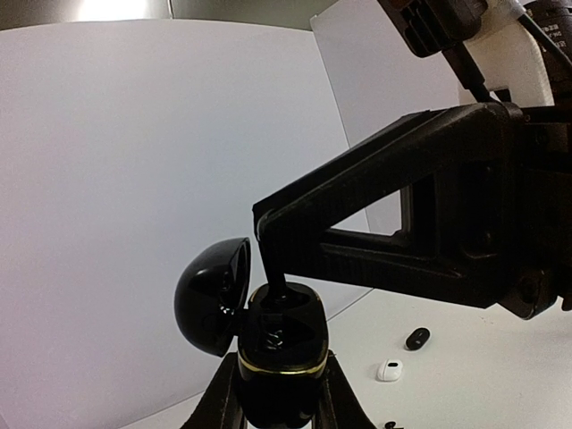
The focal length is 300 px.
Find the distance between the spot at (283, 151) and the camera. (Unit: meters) about 0.820 m
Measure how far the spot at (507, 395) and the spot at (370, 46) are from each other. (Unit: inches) about 36.8 in
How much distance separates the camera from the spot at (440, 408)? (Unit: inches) about 14.2 in
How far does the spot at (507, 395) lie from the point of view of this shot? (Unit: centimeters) about 31.7 cm
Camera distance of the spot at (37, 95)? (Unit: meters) about 0.460 m
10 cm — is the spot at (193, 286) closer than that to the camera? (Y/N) Y
